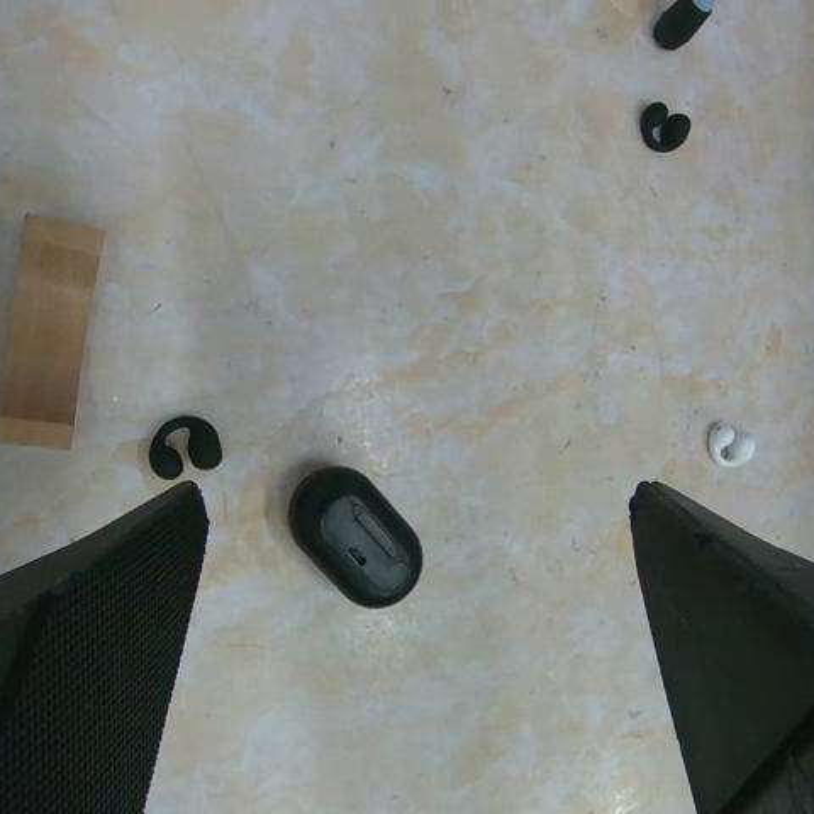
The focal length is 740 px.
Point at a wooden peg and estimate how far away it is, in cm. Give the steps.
Location: (60, 253)
Edges: (29, 444), (65, 221)
Apparent size = √((65 - 29)² + (444 - 221)²) = 226 px
Real size ≈ 7.4 cm
Depth = focal length × real size / apparent size = 740 × 7.4 / 226 = 24.2 cm
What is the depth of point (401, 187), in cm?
32.3
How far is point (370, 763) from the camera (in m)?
0.327
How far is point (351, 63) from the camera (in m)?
0.310
